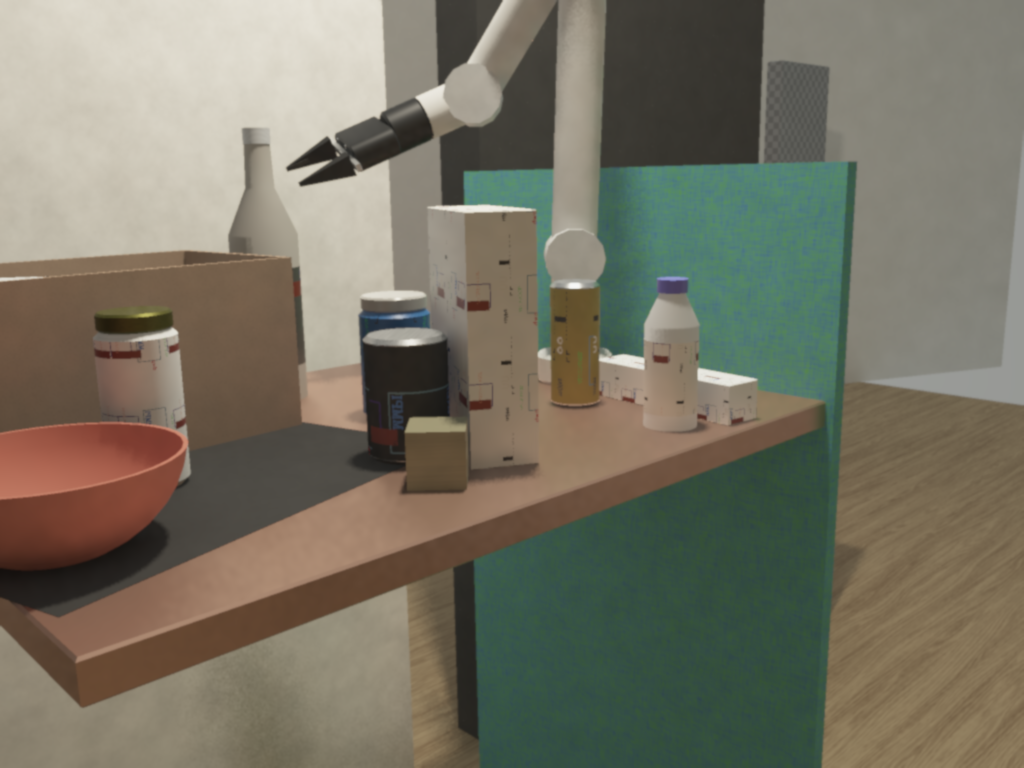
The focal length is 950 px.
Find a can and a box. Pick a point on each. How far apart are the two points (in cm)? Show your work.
Can: pixel (403, 386), depth ≈ 80.6 cm
Box: pixel (489, 326), depth ≈ 78.7 cm
Difference across the image ≈ 8.9 cm
Depth difference = 80.6 - 78.7 = 1.9 cm
Straight-line distance = √(difference across the image² + depth difference²) = √(8.9² + 1.9²) = 9.1 cm
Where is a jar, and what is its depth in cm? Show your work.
Position in the image: (140, 369)
Opposite edges: (132, 307), (143, 423)
Apparent size = √((143 - 132)² + (423 - 307)²) = 117 px
Physical size ≈ 9.1 cm
Depth = focal length · physical size / apparent size = 950 · 9.1 / 117 = 73.9 cm
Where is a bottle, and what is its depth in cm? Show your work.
Position in the image: (671, 359)
Opposite edges: (670, 431), (672, 277)
Apparent size = √((672 - 670)² + (431 - 277)²) = 154 px
Physical size ≈ 14.8 cm
Depth = focal length · physical size / apparent size = 950 · 14.8 / 154 = 91.3 cm
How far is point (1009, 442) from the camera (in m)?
3.991
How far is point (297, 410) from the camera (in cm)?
96.4
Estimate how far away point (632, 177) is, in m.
1.173
